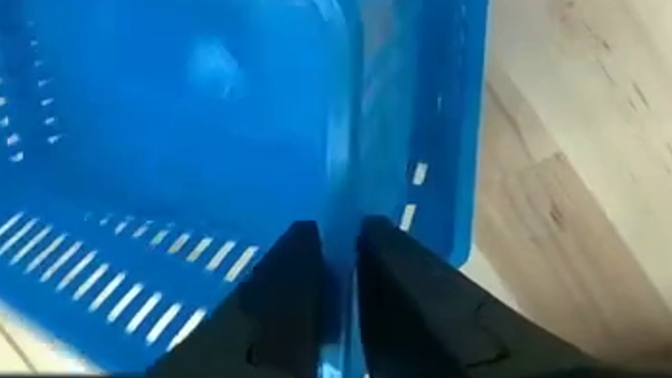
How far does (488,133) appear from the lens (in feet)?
0.712

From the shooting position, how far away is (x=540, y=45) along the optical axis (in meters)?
0.201

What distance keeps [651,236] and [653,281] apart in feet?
0.054

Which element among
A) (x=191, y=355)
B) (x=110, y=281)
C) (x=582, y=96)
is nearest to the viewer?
(x=191, y=355)

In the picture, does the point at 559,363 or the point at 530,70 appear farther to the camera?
the point at 530,70

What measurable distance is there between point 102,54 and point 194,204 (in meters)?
0.050

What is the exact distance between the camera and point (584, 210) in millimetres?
219

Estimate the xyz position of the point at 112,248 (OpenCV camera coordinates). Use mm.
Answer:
(-67, 18, 181)

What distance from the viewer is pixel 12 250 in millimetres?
178

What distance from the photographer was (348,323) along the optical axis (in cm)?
9.7

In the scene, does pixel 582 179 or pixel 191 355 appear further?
pixel 582 179

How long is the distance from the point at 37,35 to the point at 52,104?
23 millimetres

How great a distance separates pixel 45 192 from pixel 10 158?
16mm

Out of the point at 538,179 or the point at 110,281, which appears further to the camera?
the point at 538,179

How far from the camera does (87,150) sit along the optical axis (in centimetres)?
18.8

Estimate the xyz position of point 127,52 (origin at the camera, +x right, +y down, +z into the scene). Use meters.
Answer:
(-0.056, -0.037, 0.161)

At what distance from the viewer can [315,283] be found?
84mm

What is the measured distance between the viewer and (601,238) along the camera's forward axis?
0.222m

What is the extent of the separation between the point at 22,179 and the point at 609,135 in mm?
189

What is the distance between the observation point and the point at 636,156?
0.682 ft

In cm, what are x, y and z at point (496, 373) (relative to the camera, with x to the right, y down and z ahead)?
(1.5, 1.7, 6.1)

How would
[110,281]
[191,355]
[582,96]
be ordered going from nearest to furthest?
1. [191,355]
2. [110,281]
3. [582,96]
